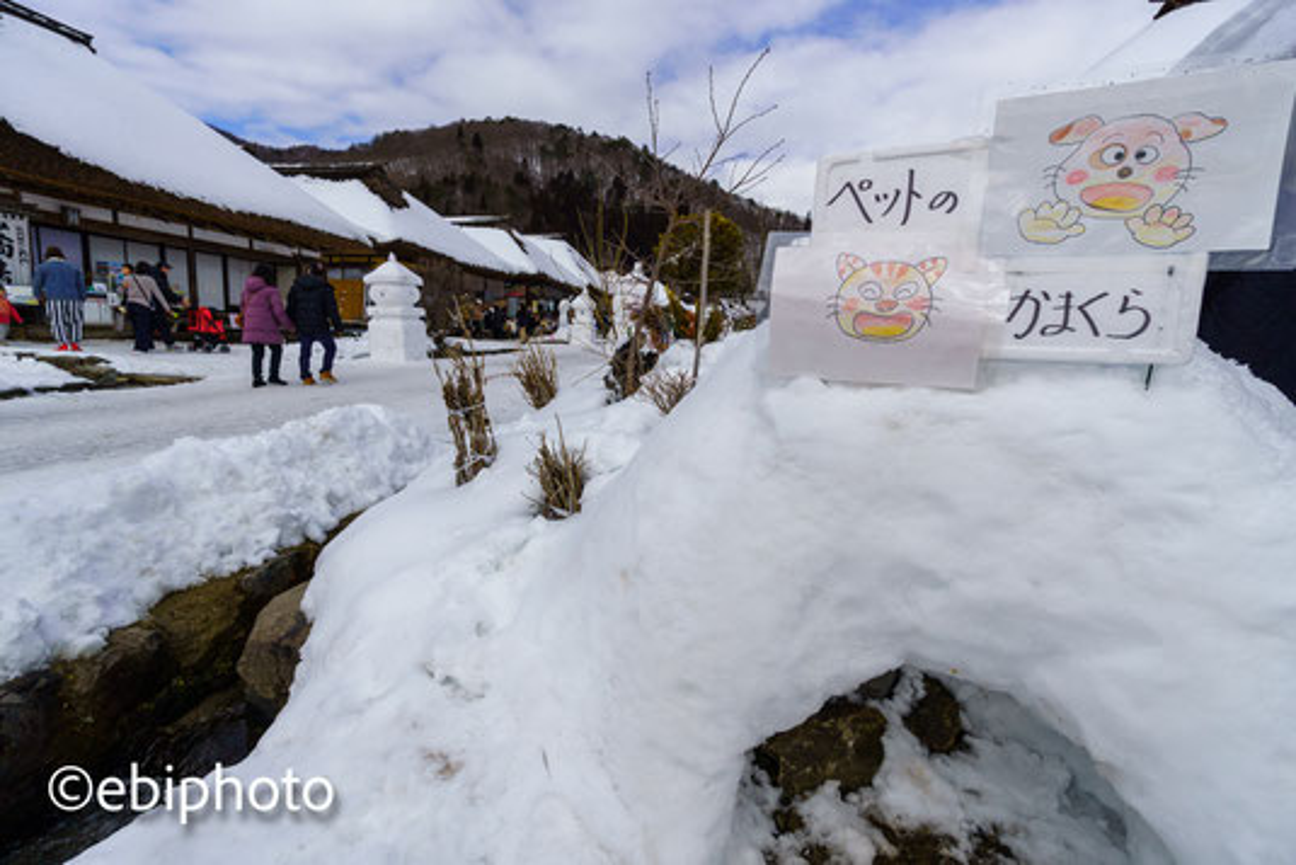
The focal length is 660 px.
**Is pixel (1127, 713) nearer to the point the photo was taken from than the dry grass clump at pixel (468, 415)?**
yes

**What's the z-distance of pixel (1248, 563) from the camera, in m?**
It's roughly 2.183 m from the lens.

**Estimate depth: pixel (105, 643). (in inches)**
That's 120.9 in.

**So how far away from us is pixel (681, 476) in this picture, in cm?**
Roughly 255.5 cm.

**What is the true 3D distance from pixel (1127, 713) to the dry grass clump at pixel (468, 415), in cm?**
The distance is about 333.8 cm.

